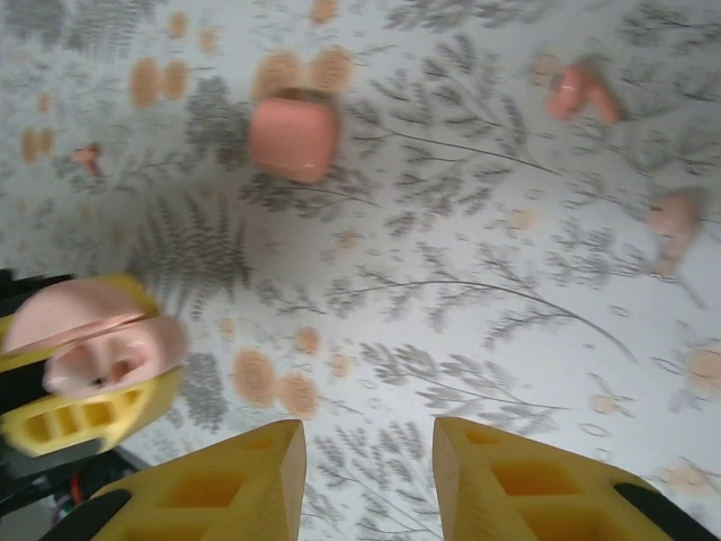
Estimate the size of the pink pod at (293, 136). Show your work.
Physical span ≈ 4.4 cm
Edge pixels: (287, 177), (299, 99)
Span in the image = √((299 - 287)² + (177 - 99)²) = 79 px
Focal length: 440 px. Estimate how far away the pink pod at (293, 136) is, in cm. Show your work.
Depth = focal length × physical span / span in the image = 440 × 4.4 / 79 = 24.5 cm
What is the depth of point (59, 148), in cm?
43.4
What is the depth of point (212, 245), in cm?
32.0
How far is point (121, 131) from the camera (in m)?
0.374
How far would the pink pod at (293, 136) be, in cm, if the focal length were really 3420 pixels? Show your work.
Depth = focal length × physical span / span in the image = 3420 × 4.4 / 79 = 190.5 cm
